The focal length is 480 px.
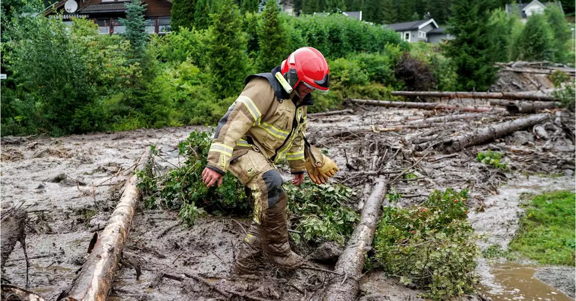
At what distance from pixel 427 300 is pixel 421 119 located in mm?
11716

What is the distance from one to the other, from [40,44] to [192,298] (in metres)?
10.1

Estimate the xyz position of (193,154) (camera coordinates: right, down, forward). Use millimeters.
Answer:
(-1164, 50, 5953)

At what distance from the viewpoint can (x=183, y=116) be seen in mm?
14930

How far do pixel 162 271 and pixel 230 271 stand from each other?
0.60 metres

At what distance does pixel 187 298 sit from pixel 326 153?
11.8 feet

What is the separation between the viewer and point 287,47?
61.2 ft

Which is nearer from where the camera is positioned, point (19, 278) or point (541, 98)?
point (19, 278)

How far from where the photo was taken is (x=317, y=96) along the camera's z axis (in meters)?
18.4

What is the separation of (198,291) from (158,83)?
427 inches

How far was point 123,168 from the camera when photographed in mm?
8414

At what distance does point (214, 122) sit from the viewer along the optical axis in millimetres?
15023

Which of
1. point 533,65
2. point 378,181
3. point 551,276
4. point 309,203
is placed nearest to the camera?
point 551,276

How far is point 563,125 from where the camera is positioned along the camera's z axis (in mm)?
12695

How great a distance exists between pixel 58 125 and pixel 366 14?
6608 cm

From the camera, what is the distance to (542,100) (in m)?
16.7

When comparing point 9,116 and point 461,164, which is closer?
point 461,164

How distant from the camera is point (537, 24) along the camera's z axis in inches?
1849

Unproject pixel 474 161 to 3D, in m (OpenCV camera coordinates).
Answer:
(3.74, 0.22, 9.71)

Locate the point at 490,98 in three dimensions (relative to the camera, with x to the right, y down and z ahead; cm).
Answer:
(771, -199, 1847)

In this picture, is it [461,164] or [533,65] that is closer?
[461,164]

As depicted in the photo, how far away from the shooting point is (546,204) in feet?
22.3

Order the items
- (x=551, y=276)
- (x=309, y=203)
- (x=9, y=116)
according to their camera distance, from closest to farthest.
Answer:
(x=551, y=276) → (x=309, y=203) → (x=9, y=116)
